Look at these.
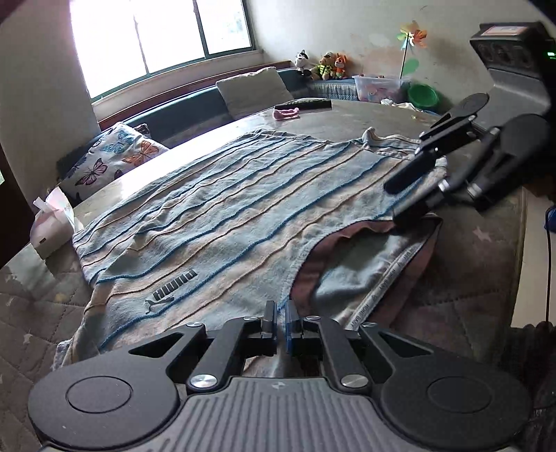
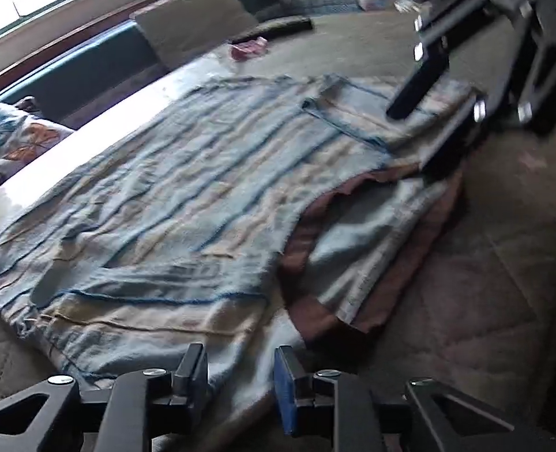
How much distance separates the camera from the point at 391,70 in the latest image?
0.466 m
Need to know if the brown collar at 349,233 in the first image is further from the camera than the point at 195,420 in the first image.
yep
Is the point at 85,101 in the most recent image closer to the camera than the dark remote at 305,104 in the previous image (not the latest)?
nope
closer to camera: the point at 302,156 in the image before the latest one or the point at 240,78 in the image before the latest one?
the point at 302,156 in the image before the latest one
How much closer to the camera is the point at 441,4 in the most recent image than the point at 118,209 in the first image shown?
0.115 m
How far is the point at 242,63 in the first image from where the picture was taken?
2.484 m
